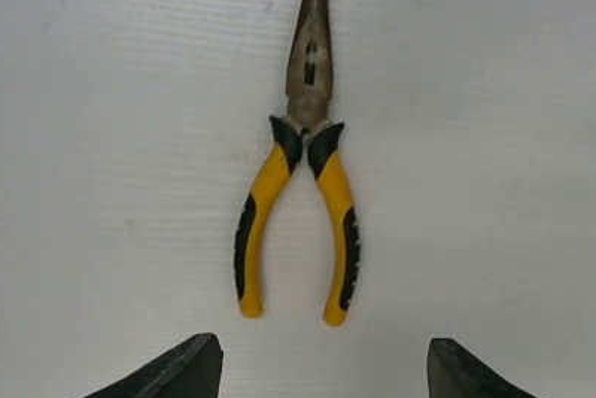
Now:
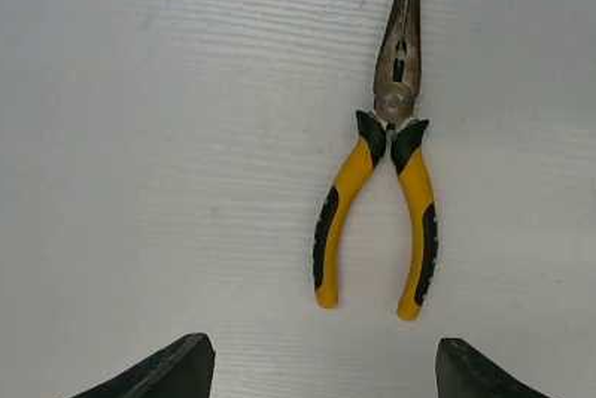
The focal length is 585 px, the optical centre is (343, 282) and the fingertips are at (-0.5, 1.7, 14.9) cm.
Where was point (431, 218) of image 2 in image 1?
[351, 222]
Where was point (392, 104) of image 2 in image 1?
[305, 108]
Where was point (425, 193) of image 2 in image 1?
[344, 197]
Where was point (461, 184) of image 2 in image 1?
[378, 185]
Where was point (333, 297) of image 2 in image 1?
[256, 306]
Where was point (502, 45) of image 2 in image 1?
[414, 44]
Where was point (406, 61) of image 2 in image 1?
[316, 64]
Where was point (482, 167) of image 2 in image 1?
[399, 168]
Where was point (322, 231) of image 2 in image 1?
[242, 240]
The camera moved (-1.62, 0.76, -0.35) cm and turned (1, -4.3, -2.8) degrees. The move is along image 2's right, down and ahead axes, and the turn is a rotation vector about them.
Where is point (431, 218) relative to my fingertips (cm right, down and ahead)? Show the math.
Same point in image 1: (351, 222)
Lens distortion: small
Corrected for the turn = (351, 222) rotated by (-1, 4.3, 2.8) degrees = (398, 234)
Parallax in x = 398 − 431 = -33 px
Pixels from centre = 398 − 343 = 55 px
Depth = (focal length × move right − pixels from centre × move ahead) ÷ parallax = (585 × (-1.62) − 55 × (-0.35)) ÷ (-33) = (-947.7 − (-19.25)) ÷ (-33) = -928.45 ÷ (-33) = 28.1 cm
Right of the camera = (x − centre x) × depth ÷ focal length = (431 − 343) × 28.1 ÷ 585 = 4.2 cm
Down from the camera = (y − centre y) × depth ÷ focal length = (218 − 282) × 28.1 ÷ 585 = -3.1 cm
Offset = (right, down, depth) − fingertips = (4.2, -3.1, 28.1) − (-0.5, 1.7, 14.9) = (4.7, -4.8, 13.2) cm
Is that point where the fingertips would close? no
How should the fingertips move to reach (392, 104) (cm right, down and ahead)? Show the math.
Same point in image 1: (305, 108)
Lens distortion: small
Corrected for the turn = (305, 108) rotated by (-1, 4.3, 2.8) degrees = (357, 119)
Parallax in x = 357 − 392 = -35 px
Pixels from centre = 357 − 343 = 14 px
Depth = (focal length × move right − pixels from centre × move ahead) ÷ parallax = (585 × (-1.62) − 14 × (-0.35)) ÷ (-35) = (-947.7 − (-4.9)) ÷ (-35) = -942.8 ÷ (-35) = 26.9 cm
Right of the camera = (x − centre x) × depth ÷ focal length = (392 − 343) × 26.9 ÷ 585 = 2.3 cm
Down from the camera = (y − centre y) × depth ÷ focal length = (104 − 282) × 26.9 ÷ 585 = -8.2 cm
Offset = (right, down, depth) − fingertips = (2.3, -8.2, 26.9) − (-0.5, 1.7, 14.9) = (2.8, -9.9, 12.0) cm
Is that point where the fingertips would close? no
